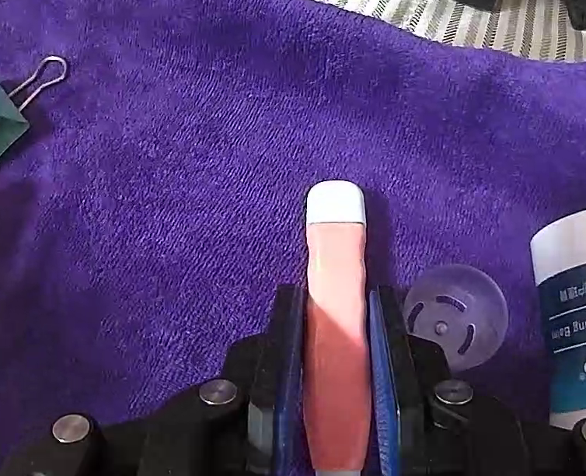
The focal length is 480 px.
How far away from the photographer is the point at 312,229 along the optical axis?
0.129 m

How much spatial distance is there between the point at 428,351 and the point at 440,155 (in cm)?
6.4

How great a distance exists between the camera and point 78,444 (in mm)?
69

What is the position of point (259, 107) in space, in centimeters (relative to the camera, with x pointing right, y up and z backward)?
(-1.1, 4.2, -15.2)

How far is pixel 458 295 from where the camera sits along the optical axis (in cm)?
12.8

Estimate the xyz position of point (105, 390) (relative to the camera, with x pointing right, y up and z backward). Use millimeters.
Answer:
(-54, -45, -126)

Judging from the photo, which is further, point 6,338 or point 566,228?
point 6,338

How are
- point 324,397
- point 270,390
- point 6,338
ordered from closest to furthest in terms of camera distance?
1. point 270,390
2. point 324,397
3. point 6,338

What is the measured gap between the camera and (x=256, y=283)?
0.444 ft

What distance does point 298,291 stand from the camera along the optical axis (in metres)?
0.121

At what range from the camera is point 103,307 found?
13.5 centimetres

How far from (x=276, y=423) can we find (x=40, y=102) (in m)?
0.154

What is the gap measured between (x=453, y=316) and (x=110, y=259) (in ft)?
0.335

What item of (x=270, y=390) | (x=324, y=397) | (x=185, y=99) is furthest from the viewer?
(x=185, y=99)

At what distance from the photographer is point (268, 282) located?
13.5 cm

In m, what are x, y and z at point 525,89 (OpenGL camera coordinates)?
(0.064, 0.040, -0.115)

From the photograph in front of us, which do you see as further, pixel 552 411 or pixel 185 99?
pixel 185 99

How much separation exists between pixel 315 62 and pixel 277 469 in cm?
11.1

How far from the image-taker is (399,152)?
141 mm

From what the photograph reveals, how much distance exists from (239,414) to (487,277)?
0.269 ft

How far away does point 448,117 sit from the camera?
0.418ft

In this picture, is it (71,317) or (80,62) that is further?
(80,62)

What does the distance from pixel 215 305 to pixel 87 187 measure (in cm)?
6.1
